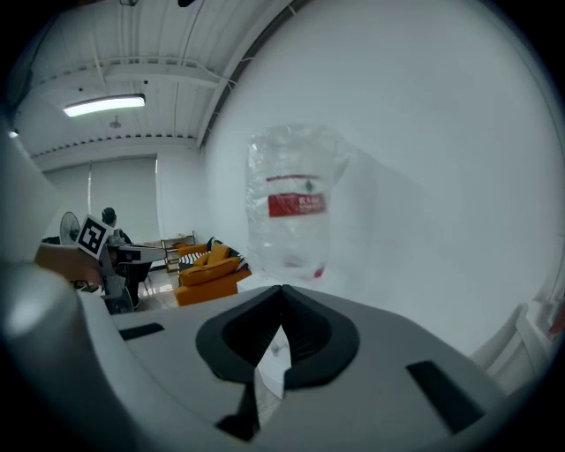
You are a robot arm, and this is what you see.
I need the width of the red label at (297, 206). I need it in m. 0.053 metres
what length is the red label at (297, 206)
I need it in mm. 152 millimetres
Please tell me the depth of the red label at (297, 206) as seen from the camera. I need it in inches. 12.5 inches
